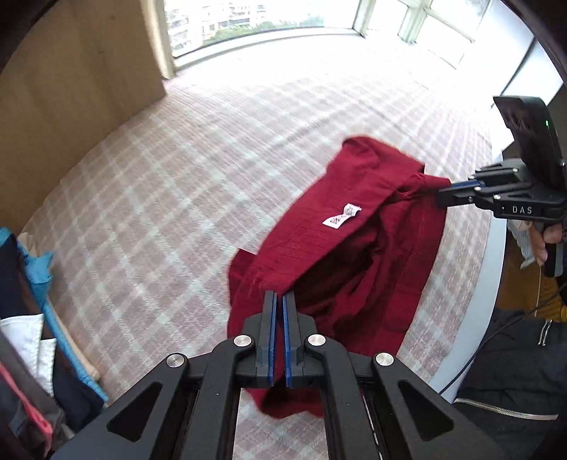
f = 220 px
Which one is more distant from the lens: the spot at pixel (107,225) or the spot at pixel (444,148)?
the spot at pixel (444,148)
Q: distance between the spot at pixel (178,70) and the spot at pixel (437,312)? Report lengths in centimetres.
around 67.3 cm
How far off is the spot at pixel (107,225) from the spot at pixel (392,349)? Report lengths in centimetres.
around 35.7 cm
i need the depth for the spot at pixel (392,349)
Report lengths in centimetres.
around 16.3 cm
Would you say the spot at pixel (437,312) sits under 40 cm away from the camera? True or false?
true
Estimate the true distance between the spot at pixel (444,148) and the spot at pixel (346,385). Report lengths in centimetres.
around 43.1 cm
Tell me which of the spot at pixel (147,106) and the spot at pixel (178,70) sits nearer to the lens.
the spot at pixel (147,106)
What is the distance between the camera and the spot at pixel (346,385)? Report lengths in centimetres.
around 5.4 cm
